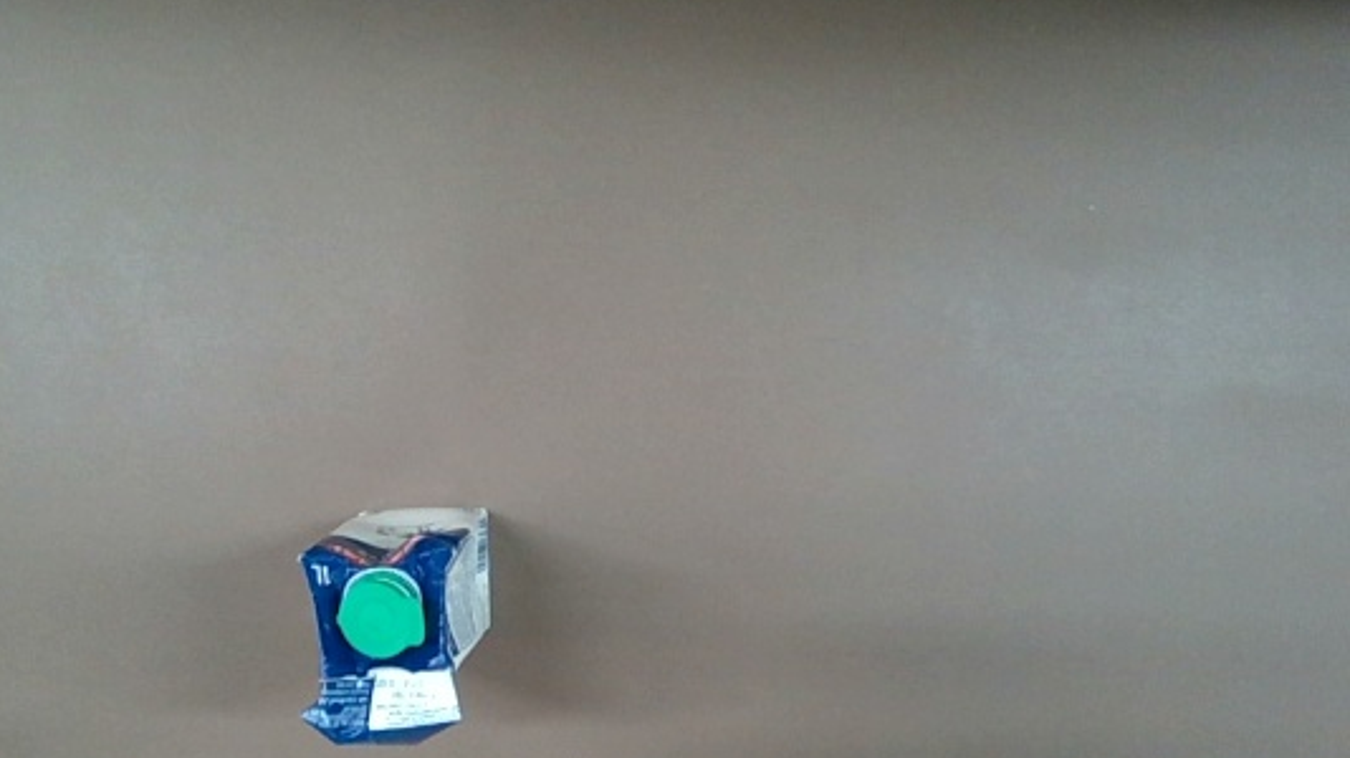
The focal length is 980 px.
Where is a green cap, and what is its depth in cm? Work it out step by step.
Position in the image: (380, 610)
Edges: (381, 569), (381, 658)
Span in pixels = 658 - 569 = 89 px
Actual span ≈ 3.4 cm
Depth = focal length × actual span / span in pixels = 980 × 3.4 / 89 = 37.4 cm
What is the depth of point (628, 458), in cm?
55.9
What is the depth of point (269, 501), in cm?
56.1
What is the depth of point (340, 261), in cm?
54.9
